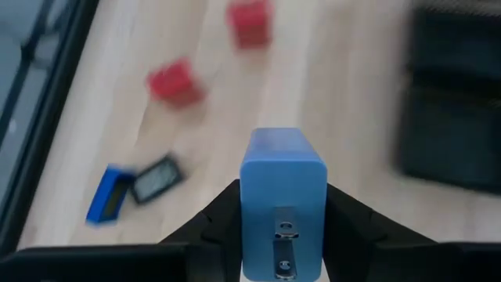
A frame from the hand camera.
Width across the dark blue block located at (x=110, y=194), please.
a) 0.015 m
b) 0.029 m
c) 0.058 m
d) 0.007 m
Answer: b
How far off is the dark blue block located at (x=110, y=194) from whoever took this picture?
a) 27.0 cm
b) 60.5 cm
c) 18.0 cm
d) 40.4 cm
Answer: a
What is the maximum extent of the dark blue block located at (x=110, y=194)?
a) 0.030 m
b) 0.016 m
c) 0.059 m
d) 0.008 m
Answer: c
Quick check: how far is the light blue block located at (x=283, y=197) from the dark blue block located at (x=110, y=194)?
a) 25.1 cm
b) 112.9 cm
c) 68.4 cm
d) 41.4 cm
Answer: a
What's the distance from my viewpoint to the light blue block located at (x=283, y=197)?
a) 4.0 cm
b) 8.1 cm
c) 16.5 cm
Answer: b
